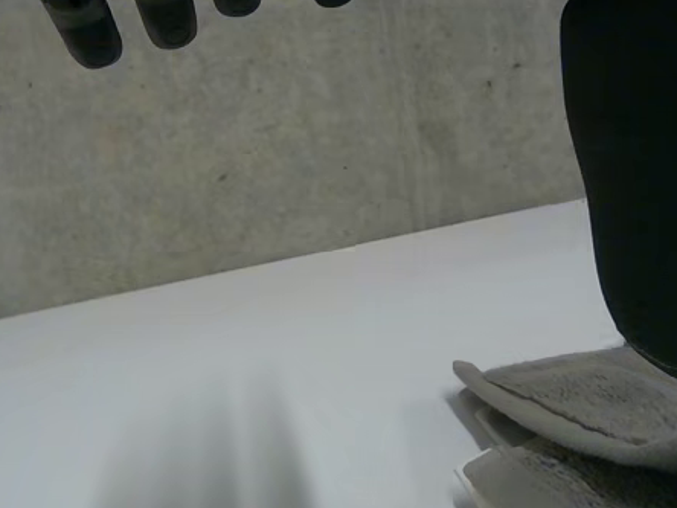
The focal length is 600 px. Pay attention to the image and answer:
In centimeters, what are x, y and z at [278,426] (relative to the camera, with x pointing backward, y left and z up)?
(-37.8, 3.7, -10.7)

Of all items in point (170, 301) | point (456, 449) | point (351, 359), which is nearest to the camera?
point (456, 449)

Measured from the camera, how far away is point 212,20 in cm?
58.6

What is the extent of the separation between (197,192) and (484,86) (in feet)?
1.101

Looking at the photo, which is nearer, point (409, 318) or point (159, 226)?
point (409, 318)

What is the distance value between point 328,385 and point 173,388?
0.117m

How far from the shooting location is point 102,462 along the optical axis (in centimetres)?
37.0

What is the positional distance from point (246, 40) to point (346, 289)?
0.270 meters

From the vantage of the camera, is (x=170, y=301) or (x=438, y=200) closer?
(x=170, y=301)

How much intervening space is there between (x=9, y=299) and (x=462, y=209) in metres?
0.490

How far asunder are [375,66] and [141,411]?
0.413 meters

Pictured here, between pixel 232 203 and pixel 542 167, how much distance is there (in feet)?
1.187

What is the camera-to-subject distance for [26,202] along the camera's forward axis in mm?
590

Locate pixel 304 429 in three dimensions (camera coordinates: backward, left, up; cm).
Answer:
(-37.1, 2.1, -10.7)

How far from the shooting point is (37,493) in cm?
34.7

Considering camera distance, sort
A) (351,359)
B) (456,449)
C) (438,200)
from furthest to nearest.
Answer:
1. (438,200)
2. (351,359)
3. (456,449)

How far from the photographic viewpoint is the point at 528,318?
0.459m

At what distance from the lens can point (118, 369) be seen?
0.476 metres

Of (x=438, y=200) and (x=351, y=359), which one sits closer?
(x=351, y=359)

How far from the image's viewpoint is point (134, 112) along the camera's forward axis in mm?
592

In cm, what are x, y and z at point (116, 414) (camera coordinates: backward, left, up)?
(-42.0, 15.3, -11.0)

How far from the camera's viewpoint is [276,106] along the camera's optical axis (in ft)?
2.030

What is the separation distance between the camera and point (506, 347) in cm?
42.4
